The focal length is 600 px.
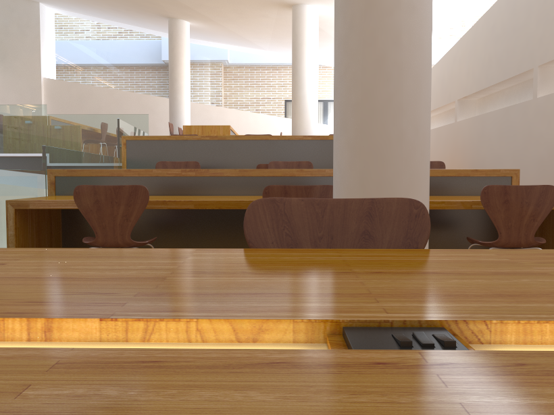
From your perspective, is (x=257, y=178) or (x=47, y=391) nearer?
(x=47, y=391)

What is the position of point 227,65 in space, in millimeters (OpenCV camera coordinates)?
(-1159, -3321, 13978)

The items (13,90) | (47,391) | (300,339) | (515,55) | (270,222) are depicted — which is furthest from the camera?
(13,90)

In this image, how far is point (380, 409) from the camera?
1.08ft

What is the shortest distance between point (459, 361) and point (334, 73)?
2379 mm

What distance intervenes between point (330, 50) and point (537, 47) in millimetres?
8023

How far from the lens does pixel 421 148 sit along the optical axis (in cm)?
256

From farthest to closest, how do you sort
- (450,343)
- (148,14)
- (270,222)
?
(148,14) → (270,222) → (450,343)

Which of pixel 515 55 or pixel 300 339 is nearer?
pixel 300 339

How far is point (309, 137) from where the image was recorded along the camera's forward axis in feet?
22.5

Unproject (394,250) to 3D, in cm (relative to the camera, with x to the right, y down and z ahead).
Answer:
(20, 7, 103)

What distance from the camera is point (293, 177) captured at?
4.06 m

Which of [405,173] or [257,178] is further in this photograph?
[257,178]

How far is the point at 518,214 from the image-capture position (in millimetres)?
3096

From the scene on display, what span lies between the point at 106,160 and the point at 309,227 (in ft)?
16.9

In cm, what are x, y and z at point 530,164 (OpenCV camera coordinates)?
(215, -36, 514)

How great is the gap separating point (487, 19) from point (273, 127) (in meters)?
7.93

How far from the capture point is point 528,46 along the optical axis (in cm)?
520

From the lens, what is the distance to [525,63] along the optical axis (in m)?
5.25

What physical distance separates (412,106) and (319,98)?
461 inches

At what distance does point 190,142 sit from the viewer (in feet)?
22.5

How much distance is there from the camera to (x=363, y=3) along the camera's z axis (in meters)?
2.51

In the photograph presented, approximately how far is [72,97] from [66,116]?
4.77 metres
